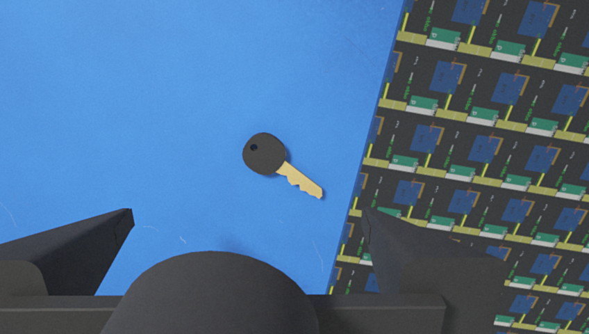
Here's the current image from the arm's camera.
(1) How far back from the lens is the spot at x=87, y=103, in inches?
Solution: roughly 7.1 in
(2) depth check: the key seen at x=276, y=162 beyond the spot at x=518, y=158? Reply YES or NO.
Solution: NO
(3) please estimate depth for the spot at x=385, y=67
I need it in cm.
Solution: roughly 17.3 cm
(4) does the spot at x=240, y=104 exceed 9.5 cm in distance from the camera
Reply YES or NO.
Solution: YES
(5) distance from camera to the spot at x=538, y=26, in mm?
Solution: roughly 1028 mm
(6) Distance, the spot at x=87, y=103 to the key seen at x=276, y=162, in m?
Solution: roughly 0.100 m
